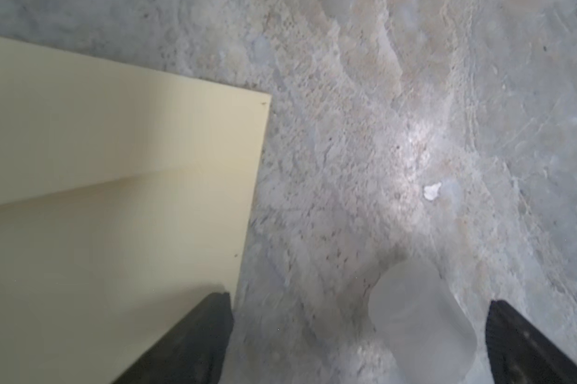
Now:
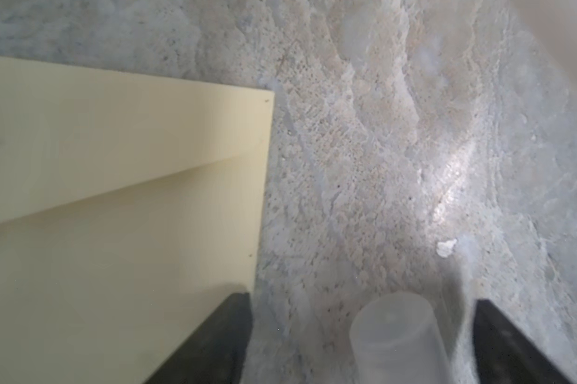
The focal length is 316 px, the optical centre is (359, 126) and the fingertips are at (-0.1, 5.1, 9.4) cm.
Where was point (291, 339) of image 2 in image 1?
[292, 288]
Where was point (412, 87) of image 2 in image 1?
[395, 43]
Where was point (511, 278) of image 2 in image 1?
[490, 215]
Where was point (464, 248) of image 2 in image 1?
[448, 190]
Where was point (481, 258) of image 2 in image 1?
[464, 198]
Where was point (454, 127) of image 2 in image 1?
[434, 79]
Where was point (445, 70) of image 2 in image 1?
[424, 26]
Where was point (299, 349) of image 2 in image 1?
[301, 297]
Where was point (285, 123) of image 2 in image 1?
[274, 79]
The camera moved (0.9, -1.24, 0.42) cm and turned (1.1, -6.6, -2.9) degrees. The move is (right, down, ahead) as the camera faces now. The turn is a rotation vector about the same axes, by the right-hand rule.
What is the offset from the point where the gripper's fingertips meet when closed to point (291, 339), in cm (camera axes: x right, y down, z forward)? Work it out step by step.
Match in image 1: (292, 288)
Lens distortion: small
Without the rotation = (292, 288) rotated by (-1.1, 6.6, 2.9) degrees = (321, 290)
Disparity in y = 290 - 339 = -49 px
Pixels from centre = 290 - 126 = 164 px
Depth = (focal length · move down - pixels from centre · move ahead) / disparity = (316 · (-1.24) - 164 · 0.42) / (-49) = (-391.84 - 68.88) / (-49) = -460.72 / (-49) = 9.4 cm
Right of the camera ≈ -2.0 cm
Down from the camera ≈ 5.9 cm
From the fingertips = (right, down, depth) - fingertips = (-2.0, 5.9, 9.4) - (-0.1, 5.1, 9.4) = (-1.9, 0.8, 0.0) cm
Between the fingers? yes
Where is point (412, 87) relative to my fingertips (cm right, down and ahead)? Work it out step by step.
Match in image 1: (395, 43)
Lens distortion: small
Without the rotation = (395, 43) rotated by (-1.1, 6.6, 2.9) degrees = (436, 51)
Disparity in y = 51 - 87 = -36 px
Pixels from centre = 51 - 126 = -75 px
Depth = (focal length · move down - pixels from centre · move ahead) / disparity = (316 · (-1.24) - (-75) · 0.42) / (-36) = (-391.84 - (-31.5)) / (-36) = -360.34 / (-36) = 10.0 cm
Right of the camera = (x - centre x) · depth / focal length = (412 - 359) · 10.0 / 316 = 1.7 cm
Down from the camera = (y - centre y) · depth / focal length = (87 - 126) · 10.0 / 316 = -1.2 cm
From the fingertips = (right, down, depth) - fingertips = (1.7, -1.2, 10.0) - (-0.1, 5.1, 9.4) = (1.8, -6.3, 0.6) cm
Between the fingers? no
